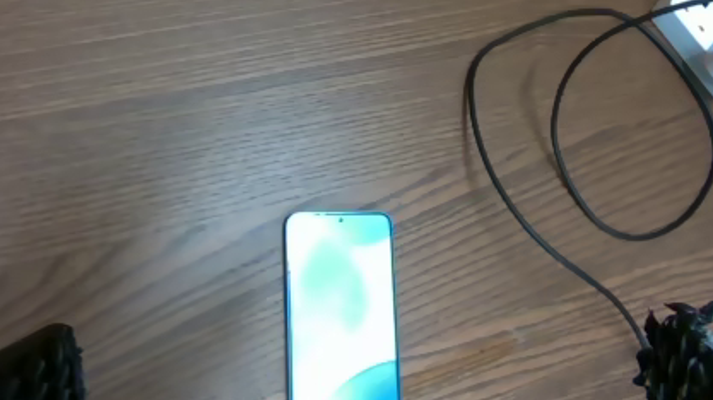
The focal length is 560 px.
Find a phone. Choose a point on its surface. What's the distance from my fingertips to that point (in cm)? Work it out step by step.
Where the fingertips would meet: at (344, 354), depth ≈ 9.5 cm
Phone: at (344, 329), depth ≈ 37.2 cm
Ahead = object depth - fingertip depth = 37.2 - 9.5 = 27.7 cm
Right of the fingertips ≈ -0.3 cm
Down from the fingertips ≈ 8.1 cm
Total distance = √(ahead² + right² + down²) = √(27.7² + (-0.3)² + 8.1²) = 28.9 cm
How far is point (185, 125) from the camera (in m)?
0.373
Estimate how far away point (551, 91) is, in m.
0.464
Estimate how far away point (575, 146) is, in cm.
46.1
